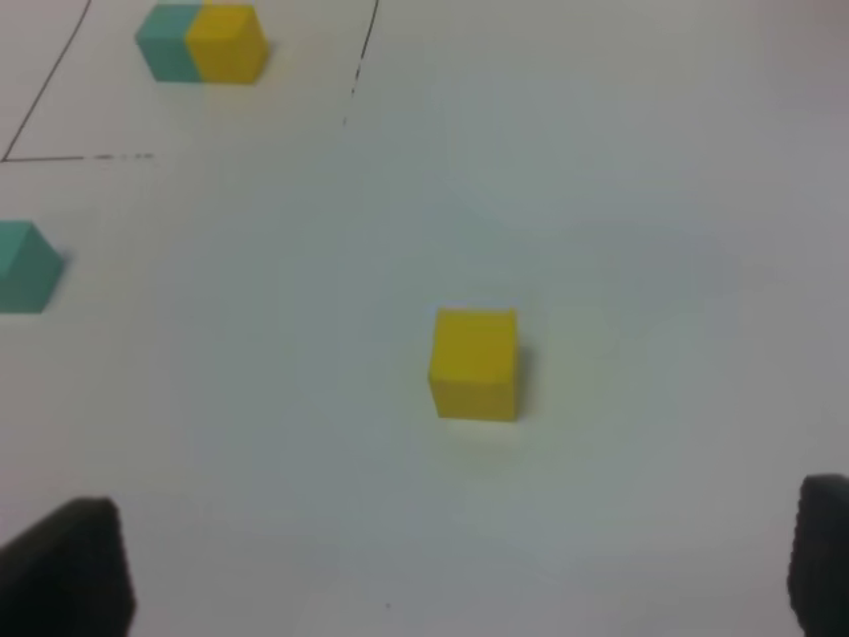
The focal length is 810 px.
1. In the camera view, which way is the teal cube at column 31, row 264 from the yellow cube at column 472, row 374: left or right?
left
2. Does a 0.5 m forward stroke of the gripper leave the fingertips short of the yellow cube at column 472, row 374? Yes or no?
no
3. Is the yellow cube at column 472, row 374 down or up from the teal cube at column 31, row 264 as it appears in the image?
down
